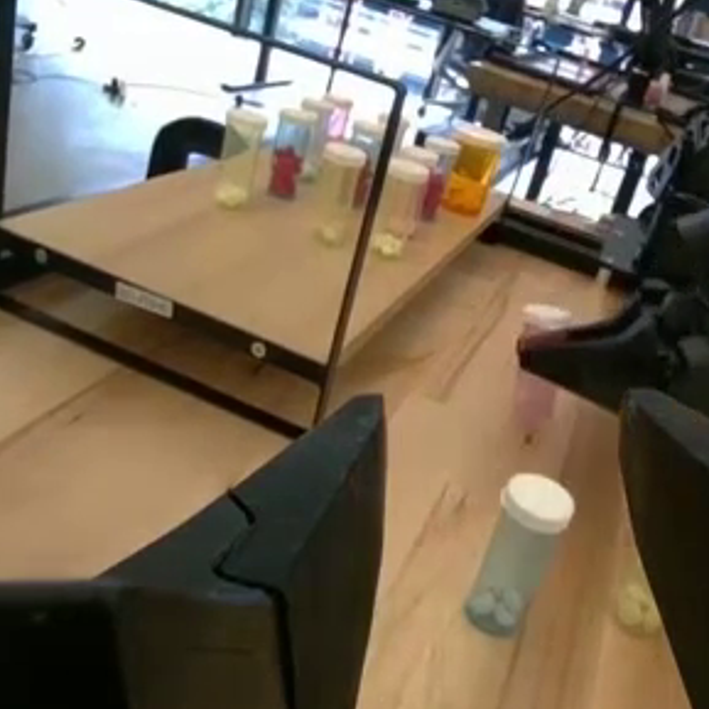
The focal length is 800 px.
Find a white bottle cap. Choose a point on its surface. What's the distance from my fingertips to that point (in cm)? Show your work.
Where the fingertips would meet: at (503, 430), depth ≈ 11.0 cm
White bottle cap: at (538, 504), depth ≈ 30.2 cm
Forward = object depth - fingertip depth = 30.2 - 11.0 = 19.2 cm
Right of the fingertips ≈ 3.1 cm
Down from the fingertips ≈ 6.2 cm
Straight-line distance = √(forward² + right² + down²) = √(19.2² + 3.1² + 6.2²) = 20.4 cm
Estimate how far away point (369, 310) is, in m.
0.45
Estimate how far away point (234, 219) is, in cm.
51.6
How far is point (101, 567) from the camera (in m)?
0.30
